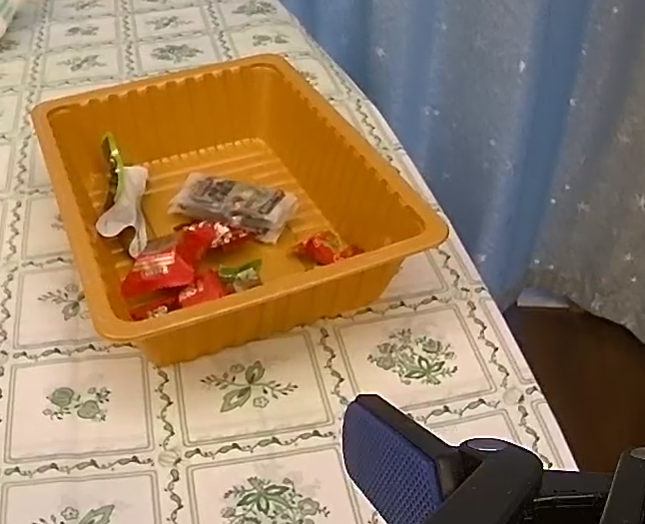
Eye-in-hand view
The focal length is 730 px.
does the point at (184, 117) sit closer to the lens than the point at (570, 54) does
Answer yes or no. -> yes
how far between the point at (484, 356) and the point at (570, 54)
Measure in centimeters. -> 84.3 cm
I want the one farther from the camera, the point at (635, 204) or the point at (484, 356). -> the point at (635, 204)
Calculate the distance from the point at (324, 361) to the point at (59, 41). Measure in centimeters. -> 51.5 cm
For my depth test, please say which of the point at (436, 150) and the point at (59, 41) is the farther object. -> the point at (436, 150)
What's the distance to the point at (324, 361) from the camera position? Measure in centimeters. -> 44.3 cm
